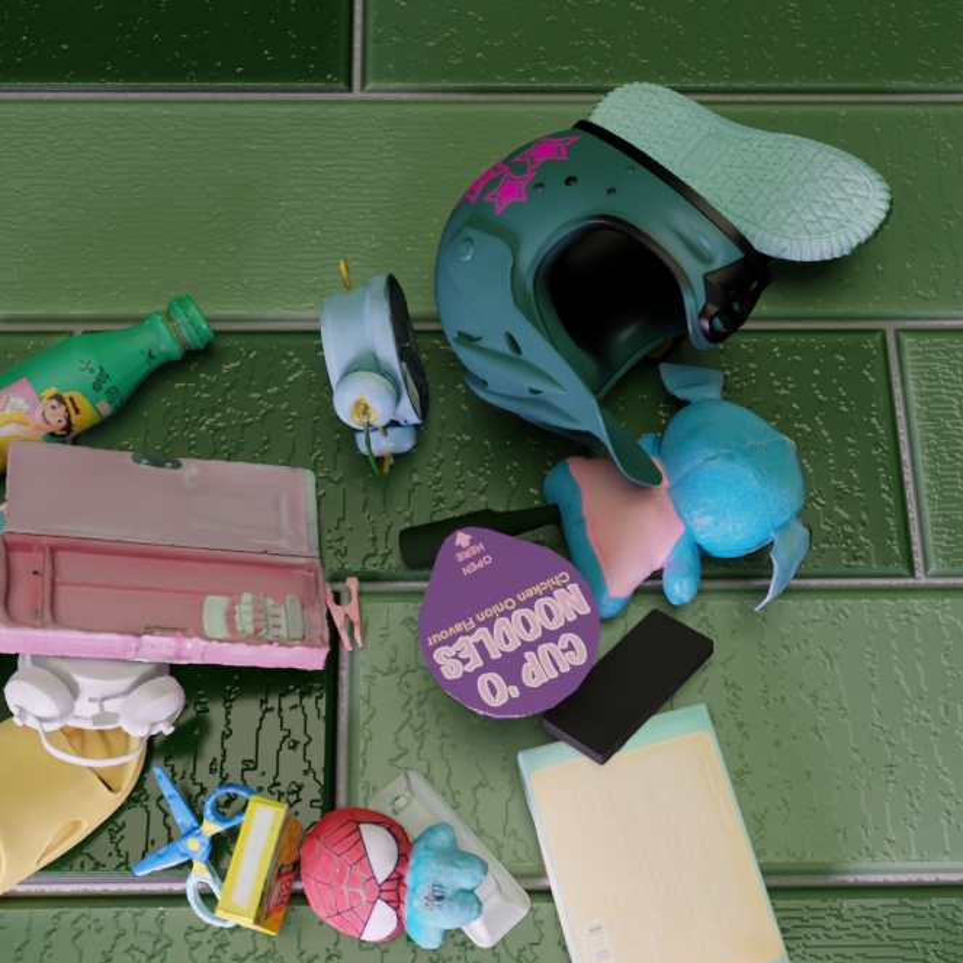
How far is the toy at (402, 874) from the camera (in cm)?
91.7
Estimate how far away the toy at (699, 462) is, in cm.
101.0
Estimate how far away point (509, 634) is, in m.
0.888
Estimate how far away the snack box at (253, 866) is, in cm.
88.1
